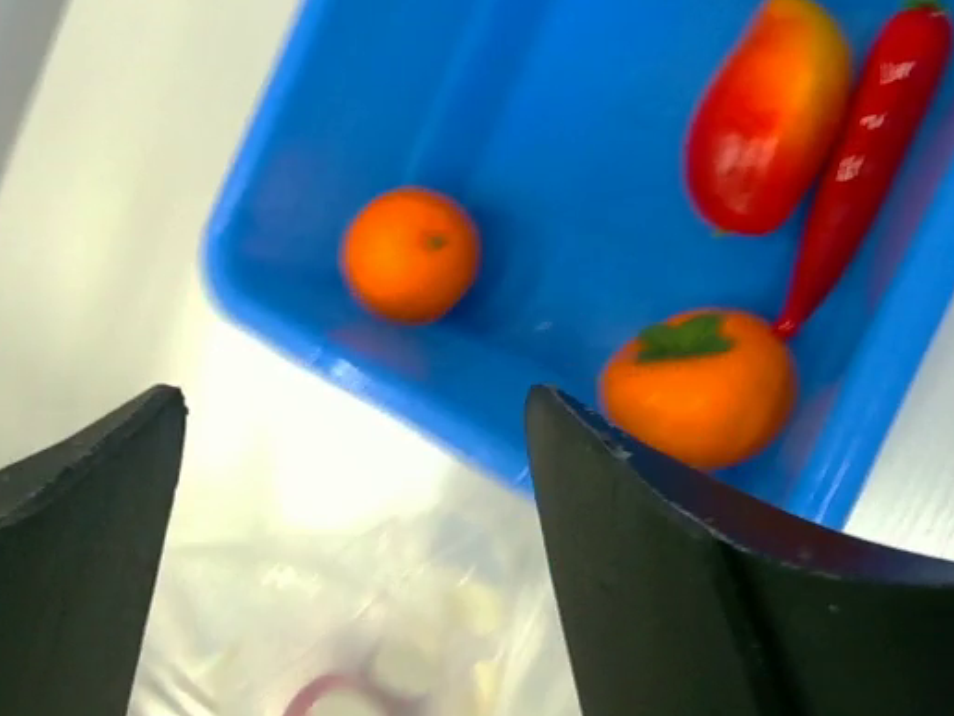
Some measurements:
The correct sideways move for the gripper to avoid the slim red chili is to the left.
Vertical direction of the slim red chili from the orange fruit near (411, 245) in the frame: up
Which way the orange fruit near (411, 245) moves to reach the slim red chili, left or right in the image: right.
